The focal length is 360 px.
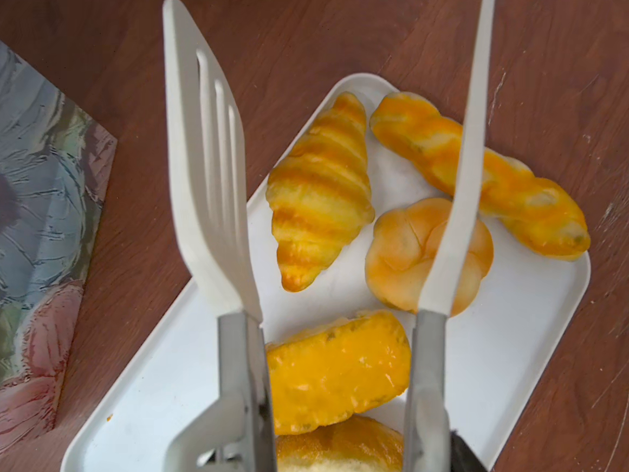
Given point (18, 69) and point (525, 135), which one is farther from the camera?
point (525, 135)

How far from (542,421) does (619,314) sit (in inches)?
4.57

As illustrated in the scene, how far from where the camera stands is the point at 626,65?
335 millimetres

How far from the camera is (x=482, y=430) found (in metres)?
0.28

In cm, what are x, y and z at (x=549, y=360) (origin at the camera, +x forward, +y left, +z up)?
(29.7, -20.5, -10.0)

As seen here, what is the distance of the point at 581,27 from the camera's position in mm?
338

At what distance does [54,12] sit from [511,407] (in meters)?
0.47

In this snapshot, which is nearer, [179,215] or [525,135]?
[179,215]

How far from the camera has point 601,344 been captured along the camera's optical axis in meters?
0.30

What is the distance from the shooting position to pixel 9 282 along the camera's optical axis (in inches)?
8.46

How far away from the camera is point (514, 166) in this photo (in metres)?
0.28

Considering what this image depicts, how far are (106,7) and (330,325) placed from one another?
0.30 metres

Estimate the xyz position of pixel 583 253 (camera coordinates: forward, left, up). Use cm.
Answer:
(30.0, -23.6, -1.4)

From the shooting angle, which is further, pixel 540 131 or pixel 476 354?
pixel 540 131

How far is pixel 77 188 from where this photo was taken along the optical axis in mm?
259

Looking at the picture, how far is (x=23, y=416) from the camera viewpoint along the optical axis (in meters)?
0.24

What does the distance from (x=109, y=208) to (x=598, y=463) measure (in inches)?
17.61
